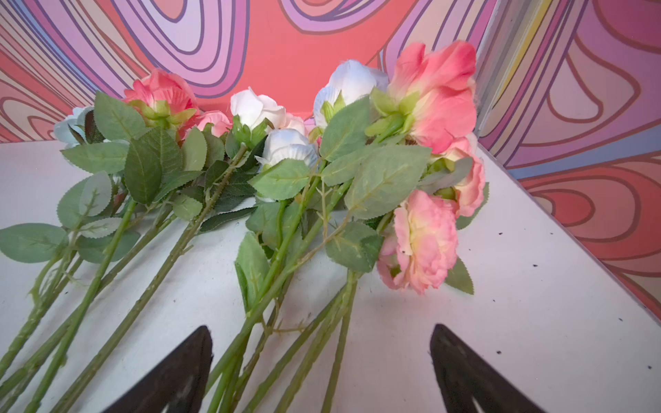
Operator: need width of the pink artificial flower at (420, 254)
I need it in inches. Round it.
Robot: 2
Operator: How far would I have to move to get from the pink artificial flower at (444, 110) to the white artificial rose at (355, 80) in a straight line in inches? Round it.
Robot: 3
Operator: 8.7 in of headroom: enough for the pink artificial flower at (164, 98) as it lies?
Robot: yes
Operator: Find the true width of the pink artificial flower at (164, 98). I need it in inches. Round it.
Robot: 3
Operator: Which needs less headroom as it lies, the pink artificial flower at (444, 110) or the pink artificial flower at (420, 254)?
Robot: pink artificial flower at (420, 254)
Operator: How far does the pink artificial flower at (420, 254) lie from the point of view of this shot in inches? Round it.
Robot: 6
